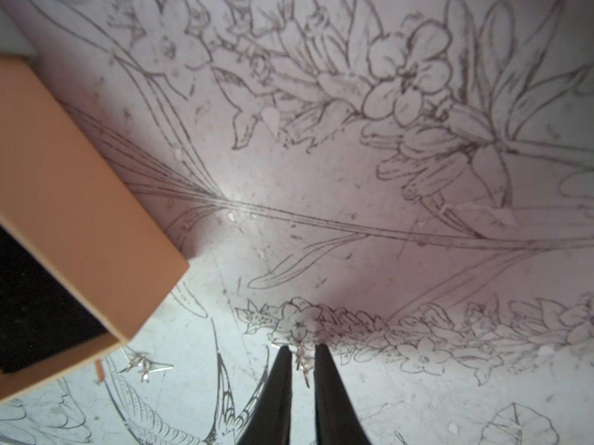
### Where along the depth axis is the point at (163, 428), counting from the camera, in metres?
~0.145 metres.

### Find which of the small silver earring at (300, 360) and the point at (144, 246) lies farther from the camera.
The small silver earring at (300, 360).

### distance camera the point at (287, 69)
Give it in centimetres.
~6.5 centimetres.

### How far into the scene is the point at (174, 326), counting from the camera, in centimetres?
~10.9 centimetres.

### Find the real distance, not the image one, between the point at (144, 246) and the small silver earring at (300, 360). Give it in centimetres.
~7.6 centimetres.

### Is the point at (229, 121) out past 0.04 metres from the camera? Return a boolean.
True

